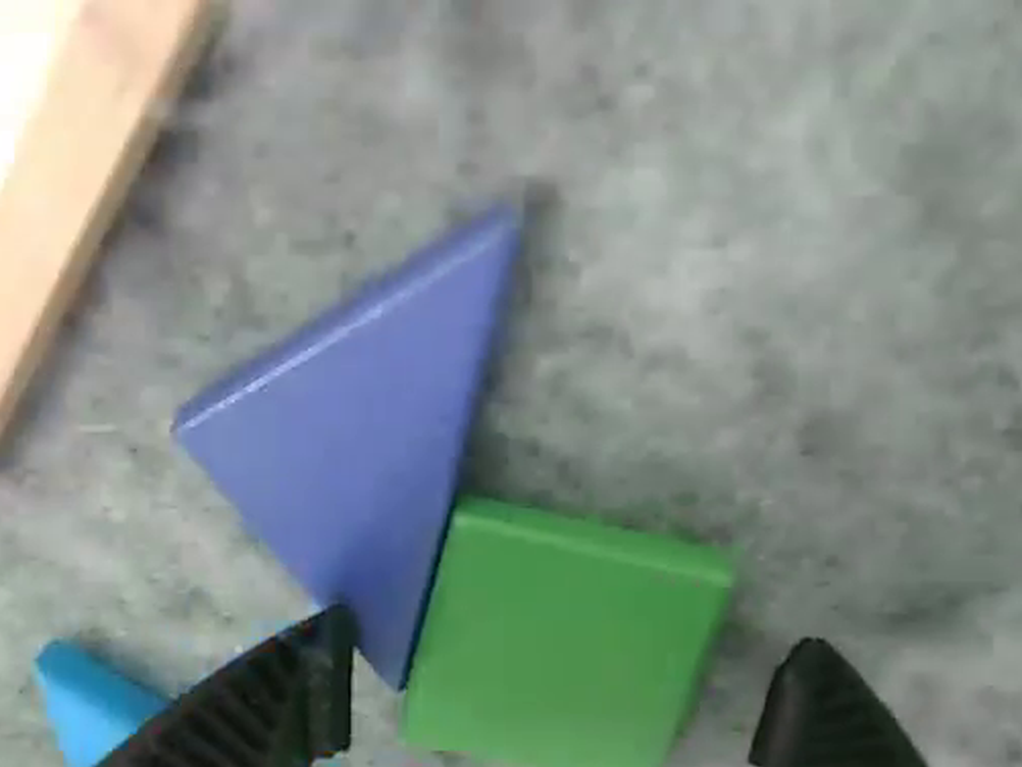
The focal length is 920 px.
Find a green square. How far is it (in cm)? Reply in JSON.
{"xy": [570, 639], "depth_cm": 11.1}
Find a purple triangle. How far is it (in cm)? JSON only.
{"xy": [355, 437], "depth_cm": 10.3}
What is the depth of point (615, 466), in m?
0.11
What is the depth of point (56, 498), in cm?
11.8
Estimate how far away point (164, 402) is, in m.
0.11
